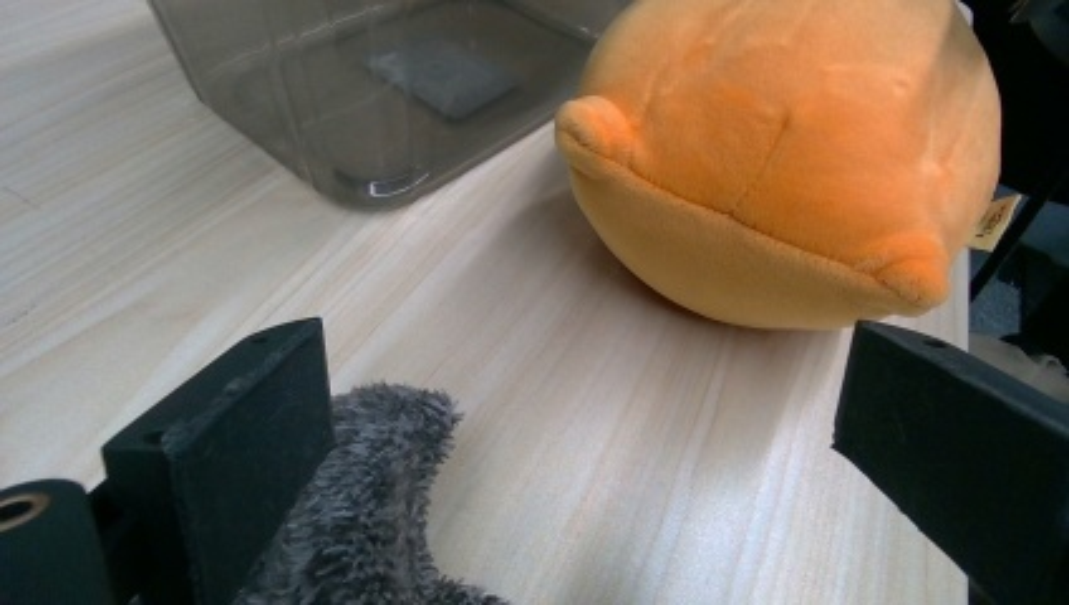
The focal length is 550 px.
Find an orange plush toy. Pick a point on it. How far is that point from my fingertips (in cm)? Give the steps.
Where the fingertips would meet: pixel (581, 339), depth ≈ 11.4 cm
Orange plush toy: pixel (780, 152), depth ≈ 13.2 cm
Ahead = object depth - fingertip depth = 13.2 - 11.4 = 1.8 cm
Right of the fingertips ≈ 5.0 cm
Down from the fingertips ≈ -4.4 cm
Total distance = √(ahead² + right² + down²) = √(1.8² + 5.0² + (-4.4)²) = 6.9 cm
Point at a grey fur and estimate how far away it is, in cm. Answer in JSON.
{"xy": [366, 502], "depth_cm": 10.4}
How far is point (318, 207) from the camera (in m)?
0.21
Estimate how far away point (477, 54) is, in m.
0.19
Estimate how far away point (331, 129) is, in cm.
18.5
